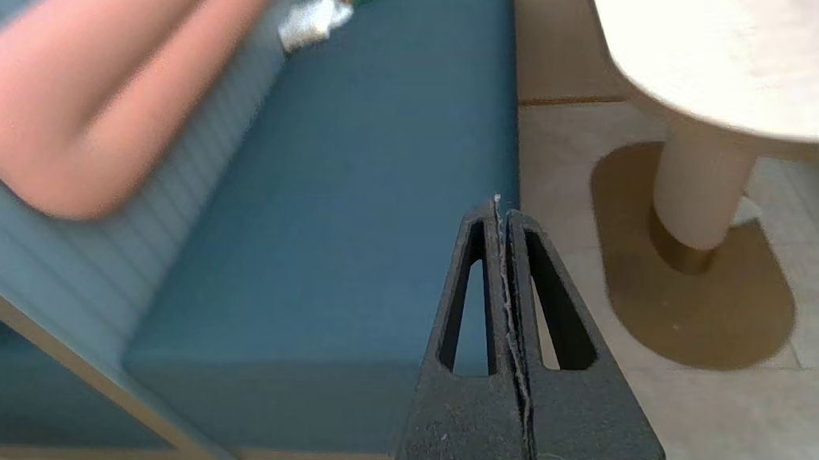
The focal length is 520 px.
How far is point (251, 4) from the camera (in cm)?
90.8
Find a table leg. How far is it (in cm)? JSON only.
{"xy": [705, 168], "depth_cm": 100.2}
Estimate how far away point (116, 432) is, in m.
0.746
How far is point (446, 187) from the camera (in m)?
0.785
